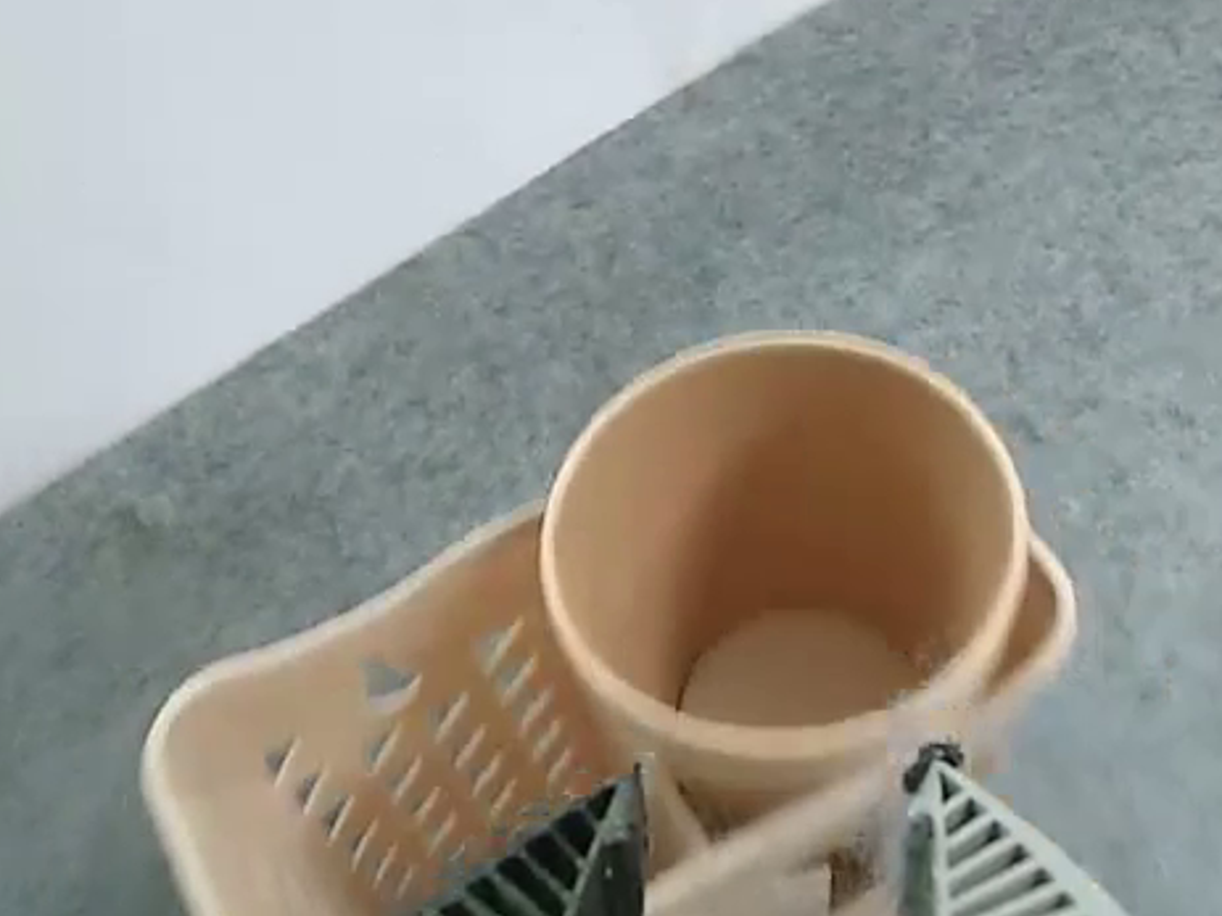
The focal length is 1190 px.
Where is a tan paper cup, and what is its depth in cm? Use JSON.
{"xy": [785, 534], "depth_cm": 23.9}
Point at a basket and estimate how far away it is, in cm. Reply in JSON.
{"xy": [339, 769], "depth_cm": 23.8}
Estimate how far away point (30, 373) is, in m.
0.41
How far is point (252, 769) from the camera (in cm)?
22.0
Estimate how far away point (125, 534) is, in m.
0.42
